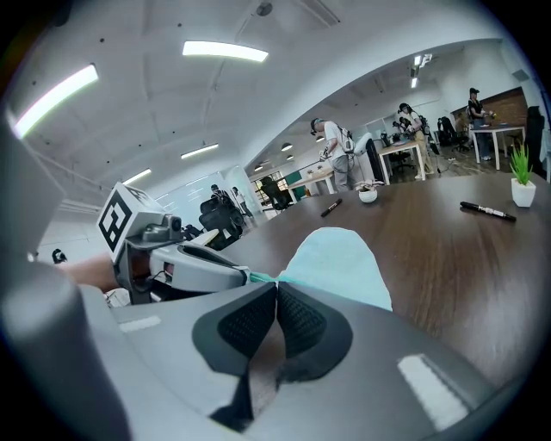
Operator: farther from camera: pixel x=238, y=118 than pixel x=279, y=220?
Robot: Yep
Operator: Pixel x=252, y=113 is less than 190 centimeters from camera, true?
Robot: Nope
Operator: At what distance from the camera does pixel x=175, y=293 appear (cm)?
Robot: Around 11 centimeters
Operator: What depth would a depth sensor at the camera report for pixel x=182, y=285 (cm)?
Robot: Around 10 centimeters
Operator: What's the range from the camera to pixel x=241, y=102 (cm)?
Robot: Around 293 centimeters
